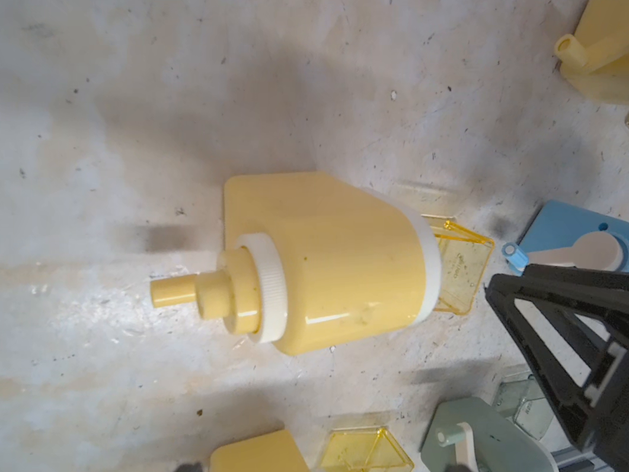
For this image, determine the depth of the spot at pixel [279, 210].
14.4 cm

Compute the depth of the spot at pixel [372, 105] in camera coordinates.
20.4 cm

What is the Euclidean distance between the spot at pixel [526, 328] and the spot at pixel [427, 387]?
14.5 cm

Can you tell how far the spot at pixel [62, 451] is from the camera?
18.7 cm

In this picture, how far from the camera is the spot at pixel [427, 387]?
31.4 cm

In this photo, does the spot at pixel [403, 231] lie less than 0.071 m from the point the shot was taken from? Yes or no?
No

